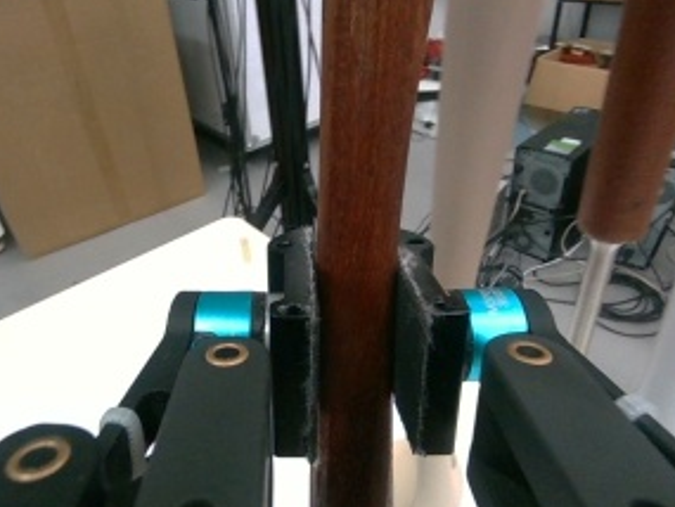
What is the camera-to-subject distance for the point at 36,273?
5.615ft

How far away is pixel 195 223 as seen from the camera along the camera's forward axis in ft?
6.368

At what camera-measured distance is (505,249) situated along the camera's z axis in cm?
172.1

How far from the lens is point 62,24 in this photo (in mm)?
1533

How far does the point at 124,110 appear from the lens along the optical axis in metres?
1.775

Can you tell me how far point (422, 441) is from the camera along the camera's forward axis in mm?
84

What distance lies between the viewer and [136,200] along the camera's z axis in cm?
194.6

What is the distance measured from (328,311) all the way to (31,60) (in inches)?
72.08

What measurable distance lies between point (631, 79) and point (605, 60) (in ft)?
8.888

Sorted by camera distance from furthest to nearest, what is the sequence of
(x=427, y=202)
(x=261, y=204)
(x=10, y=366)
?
(x=427, y=202) → (x=261, y=204) → (x=10, y=366)

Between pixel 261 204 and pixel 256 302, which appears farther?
pixel 261 204

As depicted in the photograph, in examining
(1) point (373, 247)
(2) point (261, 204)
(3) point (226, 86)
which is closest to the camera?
(1) point (373, 247)

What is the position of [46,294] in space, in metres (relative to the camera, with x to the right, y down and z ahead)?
(-0.963, 0.137, 1.619)

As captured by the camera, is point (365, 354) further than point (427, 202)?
No

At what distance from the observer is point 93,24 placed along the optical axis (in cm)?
158.9

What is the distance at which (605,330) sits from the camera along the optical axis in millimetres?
1437

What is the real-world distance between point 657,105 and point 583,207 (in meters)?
0.033

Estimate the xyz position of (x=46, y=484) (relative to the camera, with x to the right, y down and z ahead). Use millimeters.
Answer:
(-29, 23, 49)

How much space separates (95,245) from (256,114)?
81.7 centimetres

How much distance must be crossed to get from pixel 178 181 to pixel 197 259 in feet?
4.827

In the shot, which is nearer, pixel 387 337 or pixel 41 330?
pixel 387 337

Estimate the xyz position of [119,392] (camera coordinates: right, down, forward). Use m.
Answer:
(-0.214, 0.136, 0.487)

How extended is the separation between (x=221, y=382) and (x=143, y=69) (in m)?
1.938
